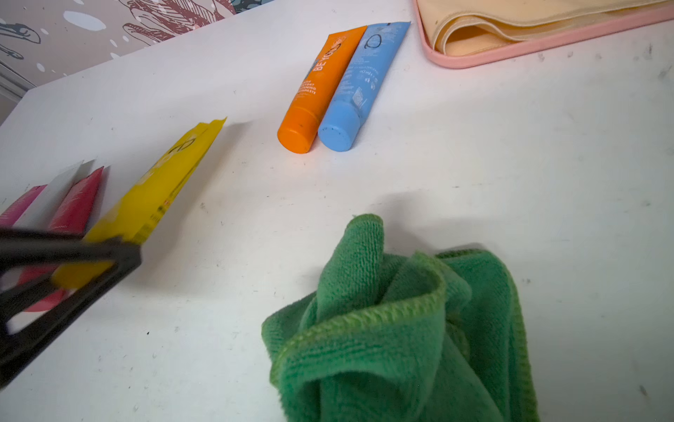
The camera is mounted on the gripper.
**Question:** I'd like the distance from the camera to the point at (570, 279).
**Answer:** ~113 mm

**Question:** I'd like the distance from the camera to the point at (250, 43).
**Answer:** ~245 mm

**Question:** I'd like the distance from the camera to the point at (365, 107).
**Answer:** ~167 mm

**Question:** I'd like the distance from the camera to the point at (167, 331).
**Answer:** ~167 mm

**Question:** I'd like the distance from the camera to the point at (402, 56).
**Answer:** ~180 mm

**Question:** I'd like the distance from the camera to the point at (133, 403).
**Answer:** ~160 mm

